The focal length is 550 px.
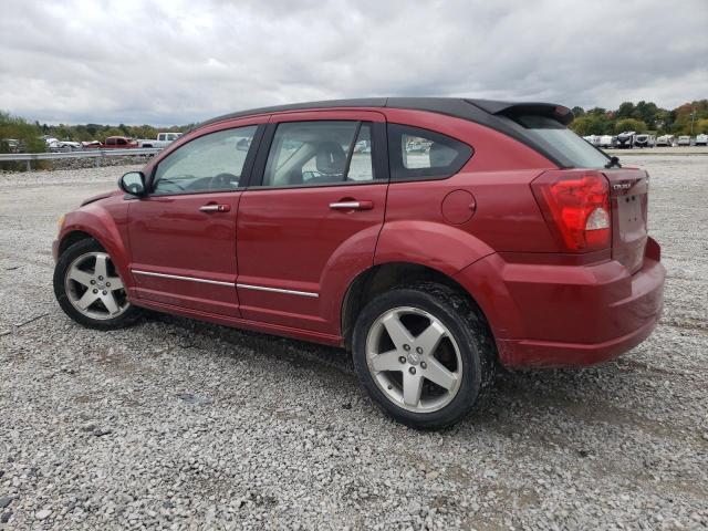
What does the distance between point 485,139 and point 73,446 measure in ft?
8.51

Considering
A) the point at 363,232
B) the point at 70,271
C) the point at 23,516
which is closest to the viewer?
the point at 23,516

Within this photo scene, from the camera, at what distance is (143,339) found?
4348 mm

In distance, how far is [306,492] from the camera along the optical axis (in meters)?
2.45

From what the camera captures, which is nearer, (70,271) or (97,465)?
(97,465)

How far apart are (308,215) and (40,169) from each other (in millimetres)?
27689

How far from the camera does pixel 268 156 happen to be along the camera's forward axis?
349cm

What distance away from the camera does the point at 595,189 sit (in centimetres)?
246

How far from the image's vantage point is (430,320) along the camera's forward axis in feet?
9.14

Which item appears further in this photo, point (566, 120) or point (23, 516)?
point (566, 120)

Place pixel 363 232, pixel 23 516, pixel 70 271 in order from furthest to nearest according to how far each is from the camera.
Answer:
pixel 70 271 > pixel 363 232 > pixel 23 516

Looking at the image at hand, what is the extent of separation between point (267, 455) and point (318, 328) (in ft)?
2.64

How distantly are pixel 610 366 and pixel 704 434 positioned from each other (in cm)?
85

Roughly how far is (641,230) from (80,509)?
3.02 meters

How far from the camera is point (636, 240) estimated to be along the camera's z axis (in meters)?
2.84

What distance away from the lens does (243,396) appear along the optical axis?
11.0ft

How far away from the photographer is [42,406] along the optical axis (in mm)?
3238

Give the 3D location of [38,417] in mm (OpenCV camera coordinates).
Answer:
(-1786, 860, 3109)

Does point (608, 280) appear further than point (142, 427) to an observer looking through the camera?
No

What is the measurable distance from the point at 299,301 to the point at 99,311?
88.3 inches

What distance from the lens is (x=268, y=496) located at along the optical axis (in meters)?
2.43

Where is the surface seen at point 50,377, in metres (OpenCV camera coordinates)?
(-2.00, 0.74, 3.63)

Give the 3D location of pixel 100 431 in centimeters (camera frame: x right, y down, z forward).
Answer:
(-136, 89, 295)
